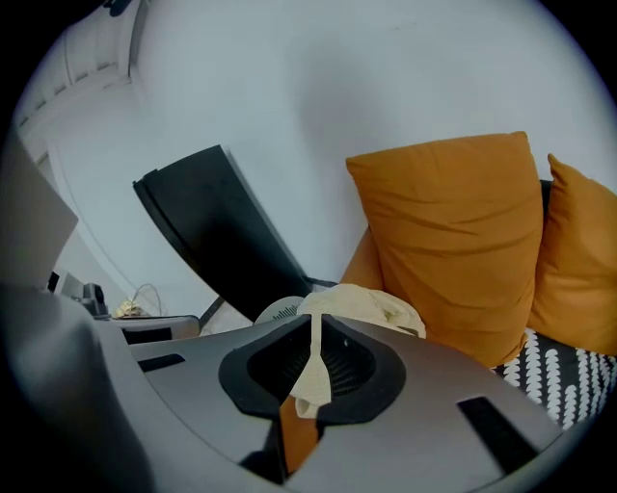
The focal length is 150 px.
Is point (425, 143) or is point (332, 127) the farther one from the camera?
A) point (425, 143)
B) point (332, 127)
B)
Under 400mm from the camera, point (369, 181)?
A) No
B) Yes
B)
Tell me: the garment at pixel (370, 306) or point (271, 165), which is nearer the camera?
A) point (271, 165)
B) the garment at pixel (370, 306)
B)
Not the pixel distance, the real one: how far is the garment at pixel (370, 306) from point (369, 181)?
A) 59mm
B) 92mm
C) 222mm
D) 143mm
C)
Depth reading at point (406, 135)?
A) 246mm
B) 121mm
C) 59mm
A)
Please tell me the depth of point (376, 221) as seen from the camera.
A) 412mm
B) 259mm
B)
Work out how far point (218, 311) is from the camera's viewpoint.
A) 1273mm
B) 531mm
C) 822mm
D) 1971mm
A)
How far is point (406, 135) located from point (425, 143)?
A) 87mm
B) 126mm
A)
